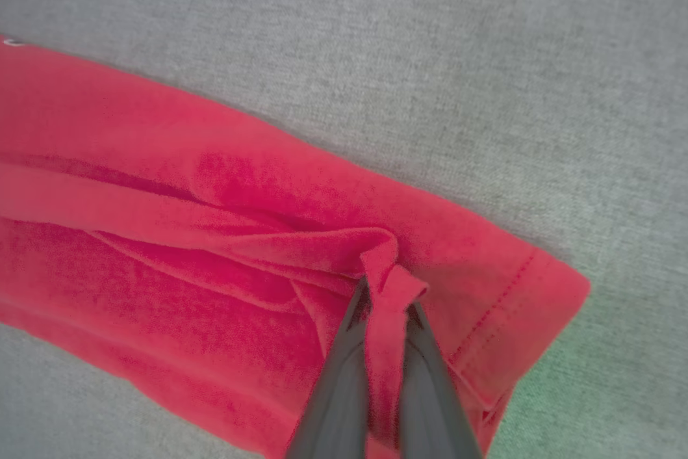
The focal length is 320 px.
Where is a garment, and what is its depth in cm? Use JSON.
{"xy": [177, 236], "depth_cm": 10.6}
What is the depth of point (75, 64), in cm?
11.8
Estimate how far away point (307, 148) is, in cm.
10.6
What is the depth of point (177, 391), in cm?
11.8
